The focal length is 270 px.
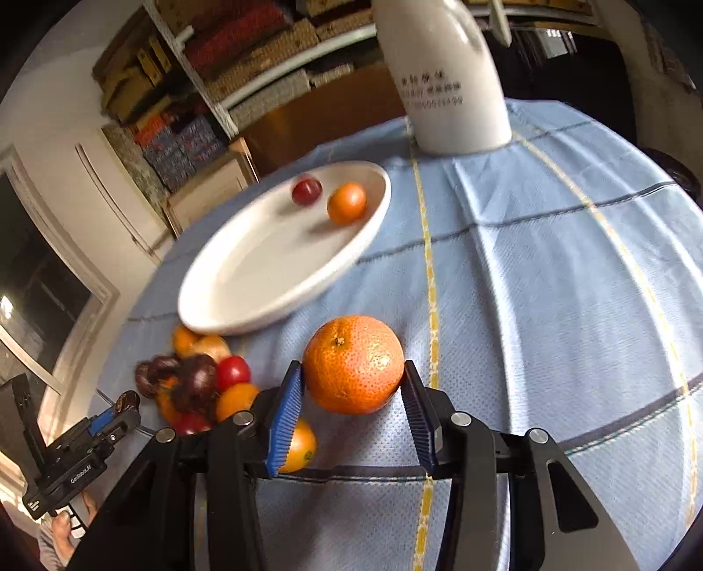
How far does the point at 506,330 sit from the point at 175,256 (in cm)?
62.7

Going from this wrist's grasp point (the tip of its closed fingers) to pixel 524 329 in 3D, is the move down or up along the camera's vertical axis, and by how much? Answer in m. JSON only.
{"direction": "up", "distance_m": 0.019}

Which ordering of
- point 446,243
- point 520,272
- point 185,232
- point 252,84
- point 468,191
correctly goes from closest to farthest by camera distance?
point 520,272, point 446,243, point 468,191, point 185,232, point 252,84

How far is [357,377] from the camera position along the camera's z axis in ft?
0.344

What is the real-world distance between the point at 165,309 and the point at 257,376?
0.944 feet

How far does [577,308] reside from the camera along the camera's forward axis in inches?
4.62

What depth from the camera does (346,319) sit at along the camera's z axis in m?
0.121

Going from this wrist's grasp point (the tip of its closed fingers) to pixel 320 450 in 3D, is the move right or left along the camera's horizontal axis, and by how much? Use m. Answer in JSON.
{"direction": "left", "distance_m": 0.019}

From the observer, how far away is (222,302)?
26.3cm

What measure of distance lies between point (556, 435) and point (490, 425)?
0.035 meters

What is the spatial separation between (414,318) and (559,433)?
0.364ft

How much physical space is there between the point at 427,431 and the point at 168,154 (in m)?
1.702

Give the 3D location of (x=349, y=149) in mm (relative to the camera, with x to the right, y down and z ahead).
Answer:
(-7, -275, 446)

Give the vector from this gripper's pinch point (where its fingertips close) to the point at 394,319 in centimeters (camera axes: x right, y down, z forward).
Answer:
(2.5, -2.3, 4.3)

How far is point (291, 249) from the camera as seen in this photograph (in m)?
0.278

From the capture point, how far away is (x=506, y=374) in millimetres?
118

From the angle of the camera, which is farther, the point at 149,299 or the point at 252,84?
the point at 252,84

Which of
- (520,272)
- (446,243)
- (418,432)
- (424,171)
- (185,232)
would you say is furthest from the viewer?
(185,232)

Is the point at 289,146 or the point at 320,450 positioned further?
the point at 289,146

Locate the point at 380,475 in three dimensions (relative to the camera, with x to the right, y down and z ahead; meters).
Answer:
(0.013, 0.087, 0.113)

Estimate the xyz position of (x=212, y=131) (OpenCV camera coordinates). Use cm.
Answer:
(-70.4, -83.7, 103.1)

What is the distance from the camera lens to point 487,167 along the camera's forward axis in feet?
0.803

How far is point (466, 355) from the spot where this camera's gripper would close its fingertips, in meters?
0.061

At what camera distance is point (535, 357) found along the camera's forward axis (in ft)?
0.380

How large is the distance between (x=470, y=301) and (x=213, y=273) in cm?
29.1

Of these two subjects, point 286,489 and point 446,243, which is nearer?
point 286,489

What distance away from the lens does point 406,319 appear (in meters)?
0.169
